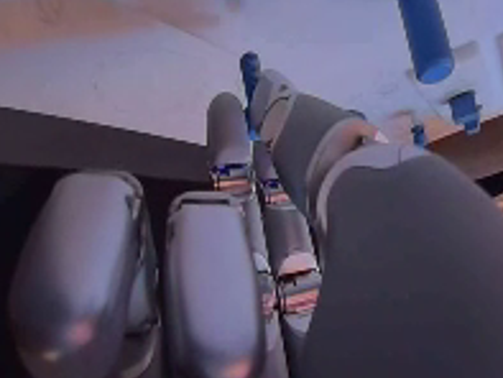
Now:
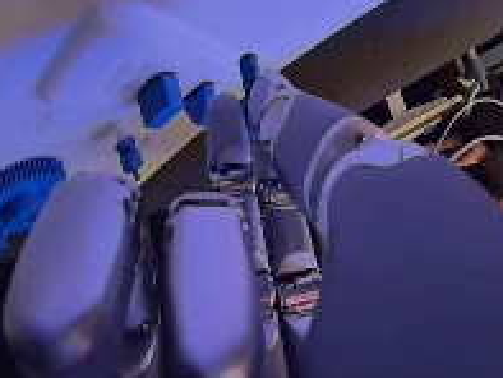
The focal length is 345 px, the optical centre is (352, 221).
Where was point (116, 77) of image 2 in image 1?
[451, 82]
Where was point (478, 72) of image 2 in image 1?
out of view
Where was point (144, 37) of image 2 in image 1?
[481, 65]
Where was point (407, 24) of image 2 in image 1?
out of view
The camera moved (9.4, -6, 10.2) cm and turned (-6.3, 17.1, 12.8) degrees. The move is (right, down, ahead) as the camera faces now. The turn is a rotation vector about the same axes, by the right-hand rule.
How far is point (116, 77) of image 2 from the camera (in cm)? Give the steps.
Match in image 1: (451, 82)
Lens distortion: too large to triangulate
Depth ≈ 14.0 cm
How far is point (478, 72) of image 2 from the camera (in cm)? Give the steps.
Match in image 1: out of view, so can't triangulate
Depth ≈ 124.2 cm
